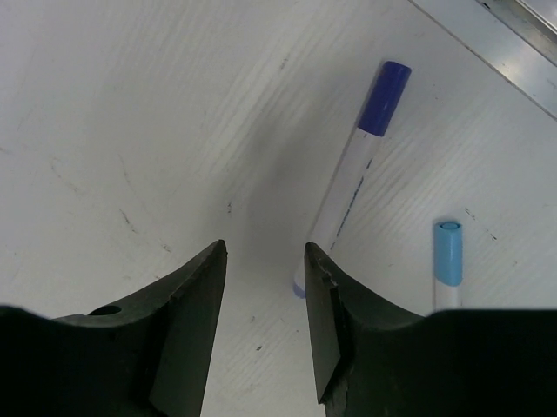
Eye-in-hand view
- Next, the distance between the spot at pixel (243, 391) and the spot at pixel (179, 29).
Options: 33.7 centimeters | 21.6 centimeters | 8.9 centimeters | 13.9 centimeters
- 21.6 centimeters
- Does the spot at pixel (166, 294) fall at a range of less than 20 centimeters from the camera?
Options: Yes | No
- Yes
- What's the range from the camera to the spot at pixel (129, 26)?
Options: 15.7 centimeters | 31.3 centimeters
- 15.7 centimeters
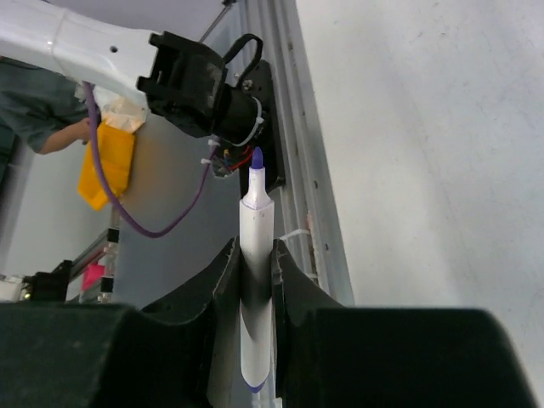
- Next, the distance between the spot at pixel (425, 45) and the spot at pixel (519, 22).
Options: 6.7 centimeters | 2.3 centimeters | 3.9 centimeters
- 6.7 centimeters
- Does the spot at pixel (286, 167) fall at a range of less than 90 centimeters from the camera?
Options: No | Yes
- Yes
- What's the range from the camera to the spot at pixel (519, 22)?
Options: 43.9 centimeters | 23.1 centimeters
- 23.1 centimeters
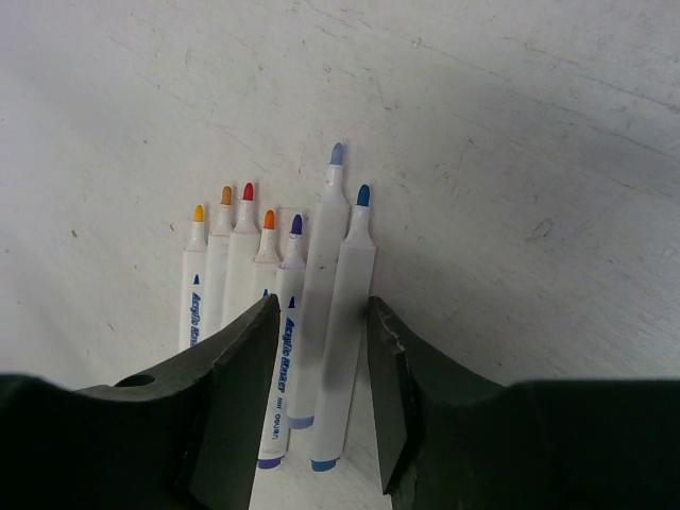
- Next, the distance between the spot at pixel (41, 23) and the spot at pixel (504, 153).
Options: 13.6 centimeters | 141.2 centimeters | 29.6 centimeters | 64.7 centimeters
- 29.6 centimeters
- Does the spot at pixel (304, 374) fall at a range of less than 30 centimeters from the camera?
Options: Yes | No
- Yes
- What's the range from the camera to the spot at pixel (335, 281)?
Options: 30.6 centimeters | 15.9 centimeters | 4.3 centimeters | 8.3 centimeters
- 15.9 centimeters
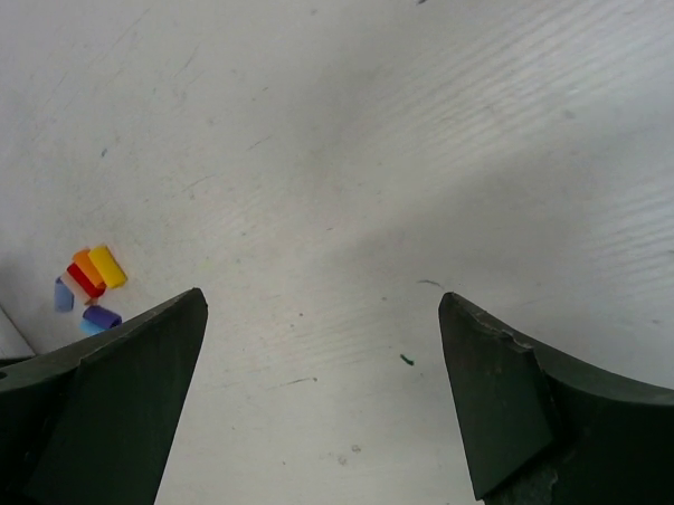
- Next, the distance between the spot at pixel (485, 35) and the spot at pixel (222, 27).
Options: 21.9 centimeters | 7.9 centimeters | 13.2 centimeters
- 13.2 centimeters
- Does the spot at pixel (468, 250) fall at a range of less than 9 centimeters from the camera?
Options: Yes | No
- No
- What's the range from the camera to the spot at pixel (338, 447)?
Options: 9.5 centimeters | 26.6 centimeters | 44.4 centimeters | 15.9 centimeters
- 26.6 centimeters
